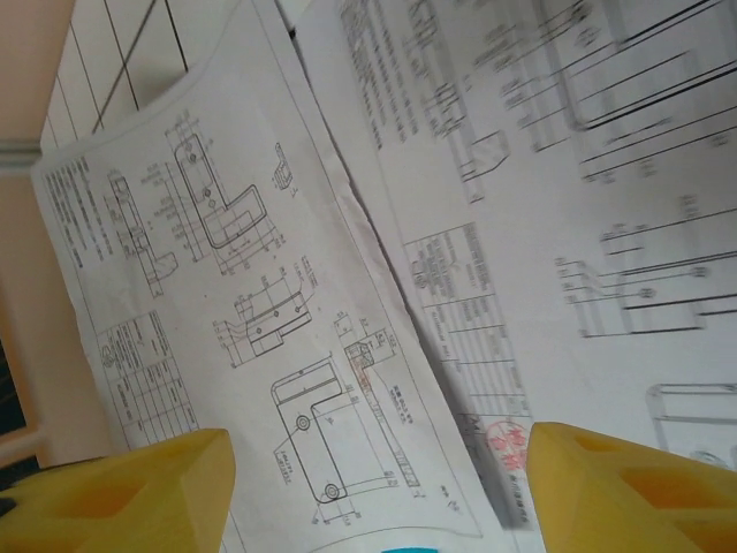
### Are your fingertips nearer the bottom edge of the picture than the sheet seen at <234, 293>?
yes

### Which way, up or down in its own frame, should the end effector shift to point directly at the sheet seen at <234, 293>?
down

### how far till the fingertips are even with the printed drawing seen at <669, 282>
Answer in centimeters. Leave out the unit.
4.7

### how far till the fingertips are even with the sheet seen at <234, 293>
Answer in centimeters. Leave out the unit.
18.2

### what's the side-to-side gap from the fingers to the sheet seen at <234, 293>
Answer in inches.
left 3.4

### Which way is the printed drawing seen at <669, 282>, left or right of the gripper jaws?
right

